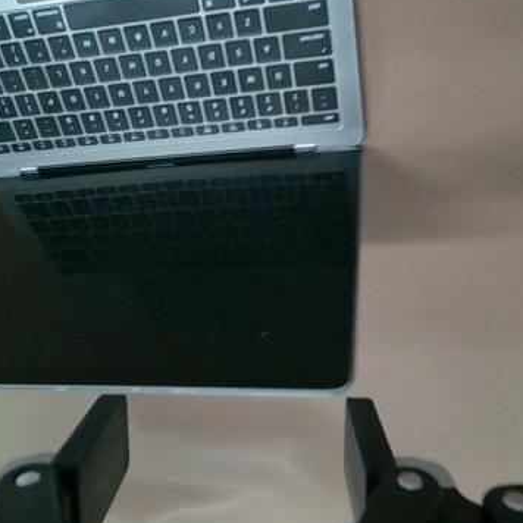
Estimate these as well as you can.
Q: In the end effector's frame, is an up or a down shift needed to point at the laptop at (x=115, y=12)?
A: For pointing at the laptop at (x=115, y=12), the required vertical shift in the gripper frame is up.
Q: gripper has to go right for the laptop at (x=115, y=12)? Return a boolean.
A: false
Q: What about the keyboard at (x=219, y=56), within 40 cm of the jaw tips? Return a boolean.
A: true
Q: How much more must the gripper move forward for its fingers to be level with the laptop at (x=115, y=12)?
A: About 228 mm, forward only.
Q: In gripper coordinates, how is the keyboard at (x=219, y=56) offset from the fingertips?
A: Shift 25 mm left, 140 mm up and 229 mm forward.
